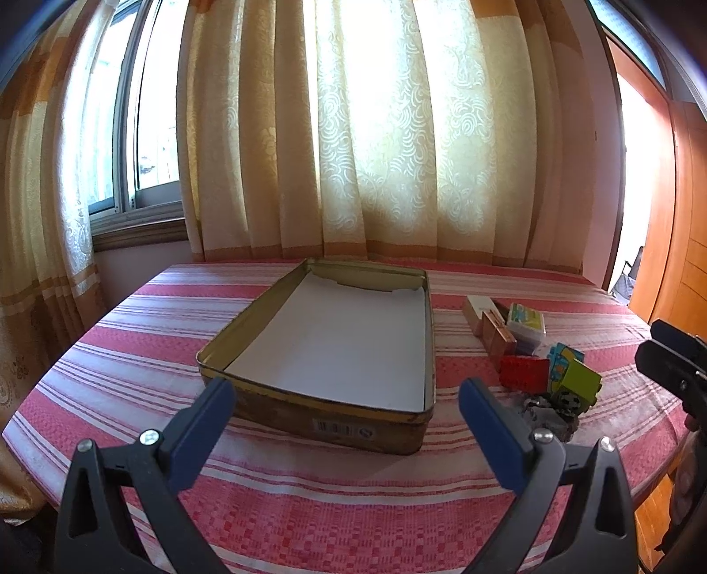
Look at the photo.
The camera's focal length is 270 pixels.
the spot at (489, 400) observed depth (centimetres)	8
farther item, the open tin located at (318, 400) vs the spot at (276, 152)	spot at (276, 152)
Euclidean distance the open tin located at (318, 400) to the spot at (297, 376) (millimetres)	90
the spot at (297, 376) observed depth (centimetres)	25
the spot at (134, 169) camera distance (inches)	24
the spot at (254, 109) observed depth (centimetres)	42
